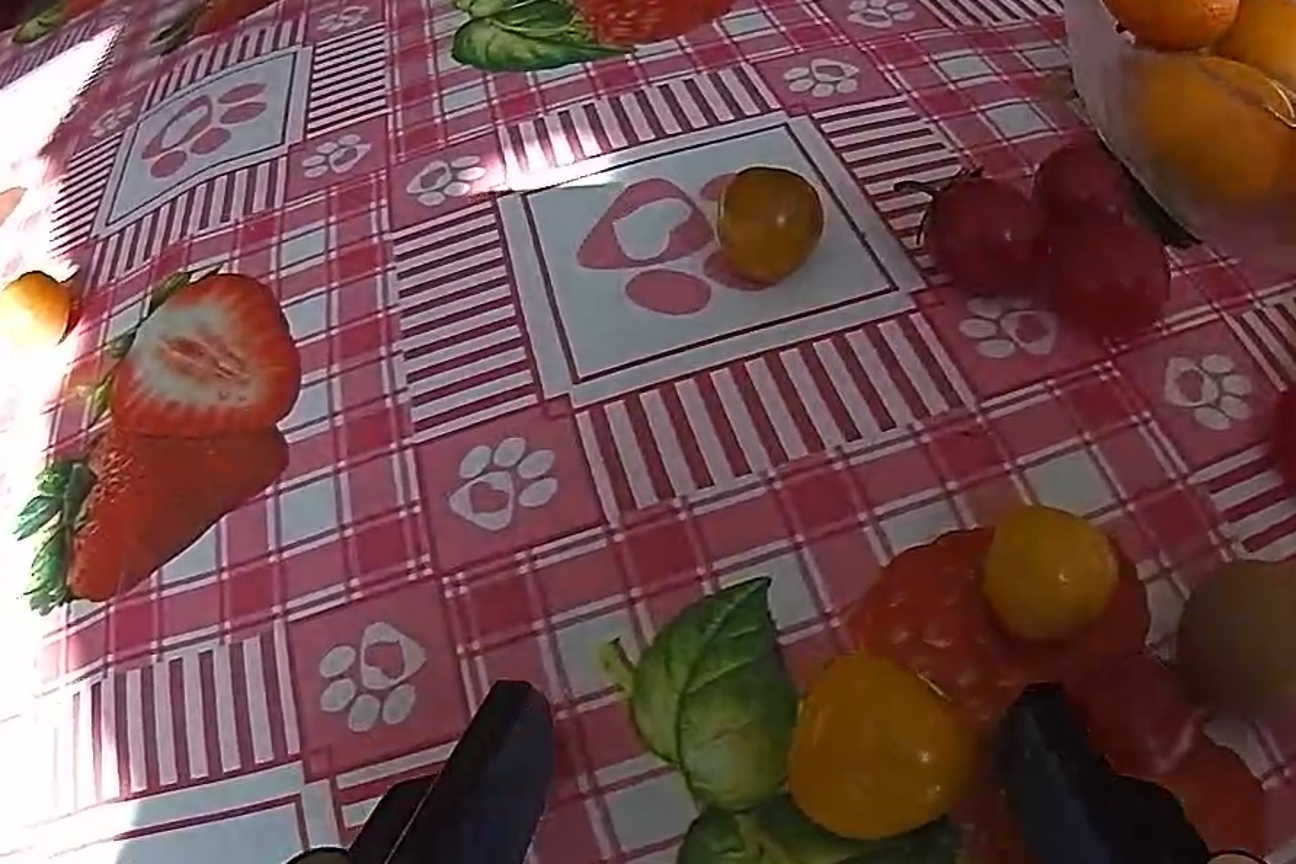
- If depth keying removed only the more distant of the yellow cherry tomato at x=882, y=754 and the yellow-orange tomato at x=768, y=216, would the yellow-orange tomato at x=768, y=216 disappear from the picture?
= yes
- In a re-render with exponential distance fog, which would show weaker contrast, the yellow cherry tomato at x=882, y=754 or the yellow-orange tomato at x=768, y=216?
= the yellow-orange tomato
